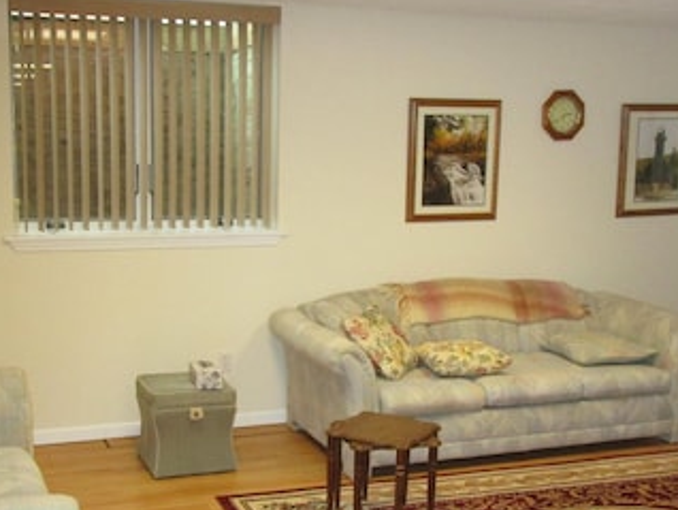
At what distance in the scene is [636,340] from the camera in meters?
6.03

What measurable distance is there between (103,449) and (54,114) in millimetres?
1812

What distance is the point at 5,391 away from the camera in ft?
13.2

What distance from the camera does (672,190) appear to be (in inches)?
276

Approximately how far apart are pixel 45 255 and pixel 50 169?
454 mm

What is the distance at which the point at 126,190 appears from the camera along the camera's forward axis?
553 centimetres

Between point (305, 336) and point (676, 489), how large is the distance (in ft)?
6.61

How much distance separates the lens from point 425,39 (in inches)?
241

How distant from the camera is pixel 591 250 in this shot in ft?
22.4

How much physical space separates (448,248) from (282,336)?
4.36 feet

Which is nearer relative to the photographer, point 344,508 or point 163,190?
point 344,508

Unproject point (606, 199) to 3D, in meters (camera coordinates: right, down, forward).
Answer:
(1.76, -0.36, 6.81)

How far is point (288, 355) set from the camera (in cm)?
583

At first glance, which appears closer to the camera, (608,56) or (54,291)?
(54,291)

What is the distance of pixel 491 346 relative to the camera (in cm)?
576

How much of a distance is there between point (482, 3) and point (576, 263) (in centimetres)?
200

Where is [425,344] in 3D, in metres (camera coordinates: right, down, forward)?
(0.48, 0.50, 5.63)

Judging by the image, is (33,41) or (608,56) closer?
(33,41)

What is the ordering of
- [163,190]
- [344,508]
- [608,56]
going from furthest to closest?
[608,56] > [163,190] > [344,508]

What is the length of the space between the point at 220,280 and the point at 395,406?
1.36m

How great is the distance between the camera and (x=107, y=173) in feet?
18.0

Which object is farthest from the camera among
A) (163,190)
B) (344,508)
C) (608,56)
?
(608,56)

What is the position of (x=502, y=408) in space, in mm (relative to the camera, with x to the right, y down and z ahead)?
(852, 806, 5328)
